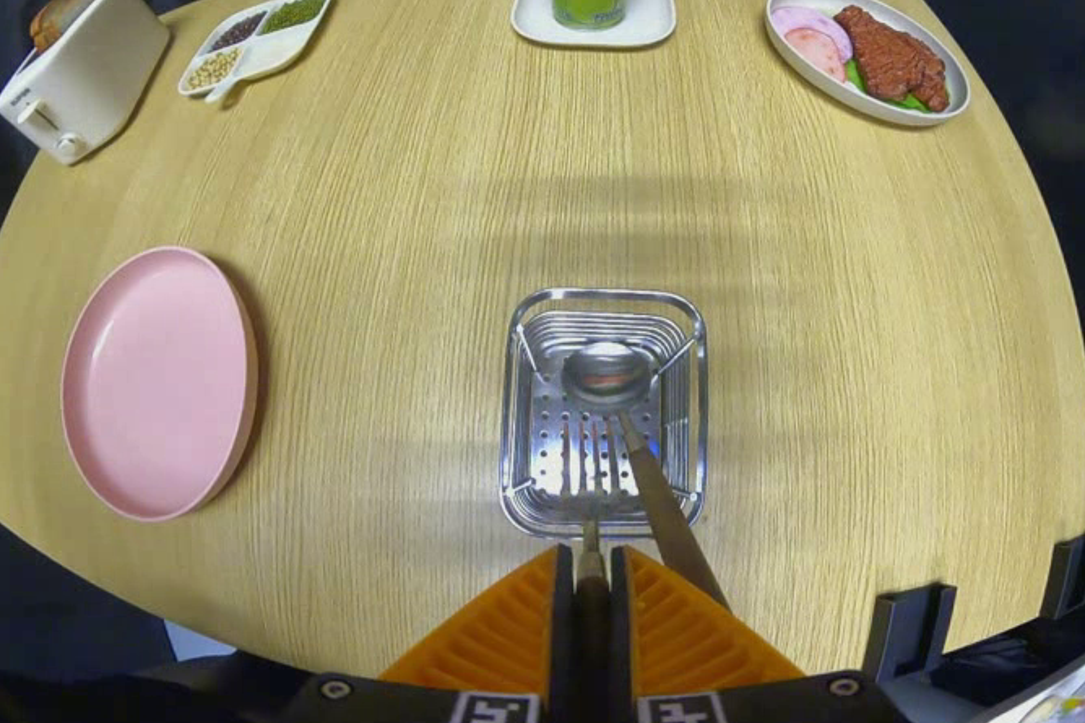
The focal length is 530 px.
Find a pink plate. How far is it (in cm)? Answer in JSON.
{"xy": [158, 380], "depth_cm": 27.3}
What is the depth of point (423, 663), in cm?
7.7
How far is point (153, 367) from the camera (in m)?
0.275
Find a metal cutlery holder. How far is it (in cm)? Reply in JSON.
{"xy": [528, 384], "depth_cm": 26.7}
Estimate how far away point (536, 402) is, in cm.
26.5
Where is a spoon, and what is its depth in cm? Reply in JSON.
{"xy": [609, 369], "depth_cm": 26.9}
